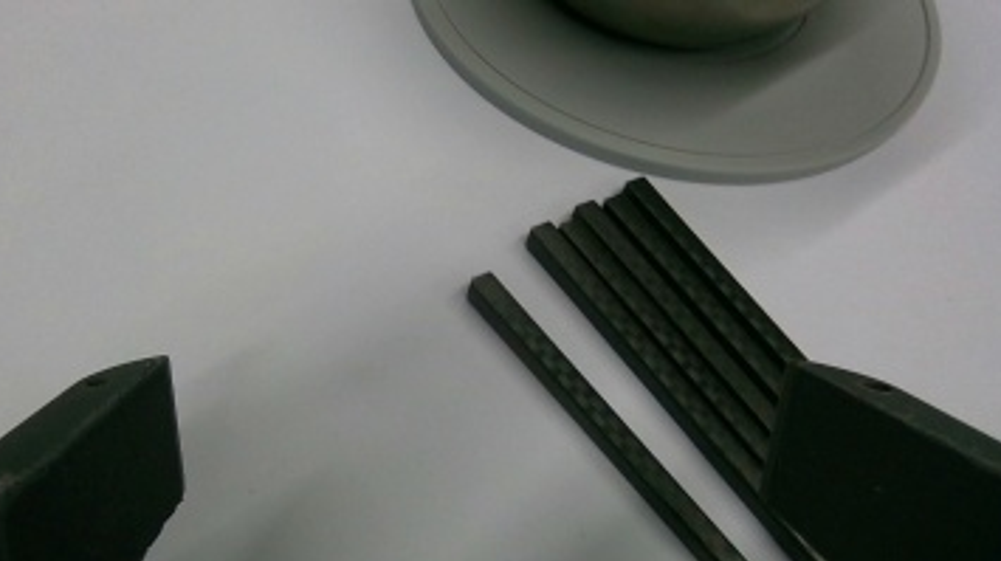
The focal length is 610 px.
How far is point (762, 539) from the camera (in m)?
0.116
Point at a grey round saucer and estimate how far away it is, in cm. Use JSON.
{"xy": [695, 133], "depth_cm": 15.5}
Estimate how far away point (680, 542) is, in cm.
11.5
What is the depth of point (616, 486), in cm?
11.9
